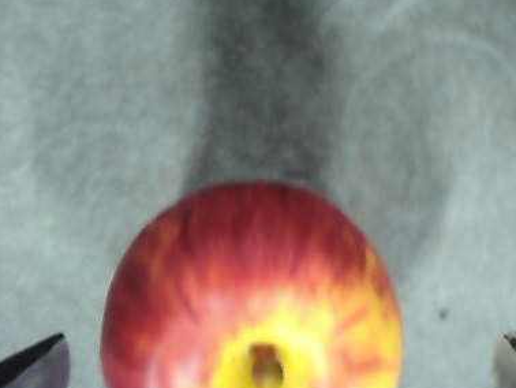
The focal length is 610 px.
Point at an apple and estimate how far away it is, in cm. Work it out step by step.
Position in the image: (253, 349)
Endpoints: (103, 317), (402, 351)
Size in pixels = √((402 − 103)² + (351 − 317)²) = 301 px
True size ≈ 7.2 cm
Distance = focal length × true size / size in pixels = 610 × 7.2 / 301 = 14.6 cm
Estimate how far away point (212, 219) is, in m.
0.140
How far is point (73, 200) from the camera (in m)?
0.197
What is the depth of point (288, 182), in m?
0.190
